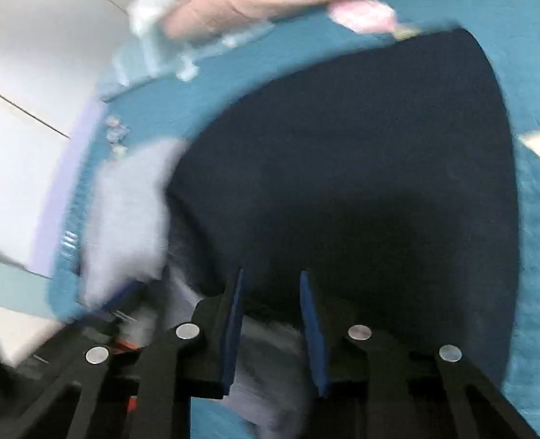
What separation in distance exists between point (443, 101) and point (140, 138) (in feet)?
1.636

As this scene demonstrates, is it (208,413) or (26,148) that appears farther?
(26,148)

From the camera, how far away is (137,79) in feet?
1.995

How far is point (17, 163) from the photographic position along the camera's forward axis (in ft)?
1.599

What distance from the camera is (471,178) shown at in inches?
7.28

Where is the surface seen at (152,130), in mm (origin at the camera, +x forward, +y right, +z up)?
(495, -212, 158)

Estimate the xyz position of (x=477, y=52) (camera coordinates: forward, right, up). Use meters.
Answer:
(0.203, 0.200, 0.156)

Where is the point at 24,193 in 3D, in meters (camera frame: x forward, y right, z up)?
(0.510, -0.559, 0.047)

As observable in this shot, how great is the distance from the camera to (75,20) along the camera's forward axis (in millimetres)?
523

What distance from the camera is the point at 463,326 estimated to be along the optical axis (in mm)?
161

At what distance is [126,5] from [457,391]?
3.238 ft

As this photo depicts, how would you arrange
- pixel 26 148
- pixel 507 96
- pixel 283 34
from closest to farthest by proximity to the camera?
pixel 507 96 → pixel 283 34 → pixel 26 148

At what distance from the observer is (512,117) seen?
182 mm

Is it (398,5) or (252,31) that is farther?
(252,31)

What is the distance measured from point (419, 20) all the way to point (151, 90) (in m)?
0.517

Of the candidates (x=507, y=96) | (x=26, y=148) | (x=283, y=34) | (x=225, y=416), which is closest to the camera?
(x=507, y=96)

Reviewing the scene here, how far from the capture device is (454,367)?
0.063 m

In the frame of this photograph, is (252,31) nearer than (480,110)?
No

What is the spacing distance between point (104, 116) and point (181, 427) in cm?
77.8

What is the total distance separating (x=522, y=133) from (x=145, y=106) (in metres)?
0.615

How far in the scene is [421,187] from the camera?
0.660 feet

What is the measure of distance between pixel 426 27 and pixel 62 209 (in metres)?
0.775

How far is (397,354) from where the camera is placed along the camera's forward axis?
0.236 ft
